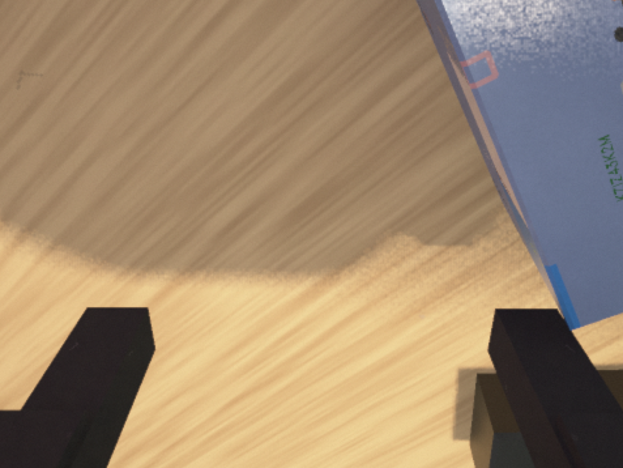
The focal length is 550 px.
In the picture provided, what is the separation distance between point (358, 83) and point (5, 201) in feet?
0.340

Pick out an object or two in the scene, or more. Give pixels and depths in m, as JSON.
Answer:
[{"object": "box", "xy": [593, 94], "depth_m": 0.079}]

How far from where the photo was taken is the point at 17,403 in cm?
19.9

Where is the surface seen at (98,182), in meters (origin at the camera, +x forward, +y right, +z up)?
(0.150, -0.058, 0.014)

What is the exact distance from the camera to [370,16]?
0.125 m

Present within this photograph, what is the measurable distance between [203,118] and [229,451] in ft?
0.431

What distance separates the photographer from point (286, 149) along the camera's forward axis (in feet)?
0.467

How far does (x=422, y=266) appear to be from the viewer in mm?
159

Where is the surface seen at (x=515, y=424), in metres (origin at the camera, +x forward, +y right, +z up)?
(0.160, 0.060, -0.056)

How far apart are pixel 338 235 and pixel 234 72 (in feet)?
0.173

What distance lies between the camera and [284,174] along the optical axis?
14.6 centimetres

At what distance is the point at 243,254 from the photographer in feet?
0.525

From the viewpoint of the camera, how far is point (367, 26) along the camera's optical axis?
0.413 feet

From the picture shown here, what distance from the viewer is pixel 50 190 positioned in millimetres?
152
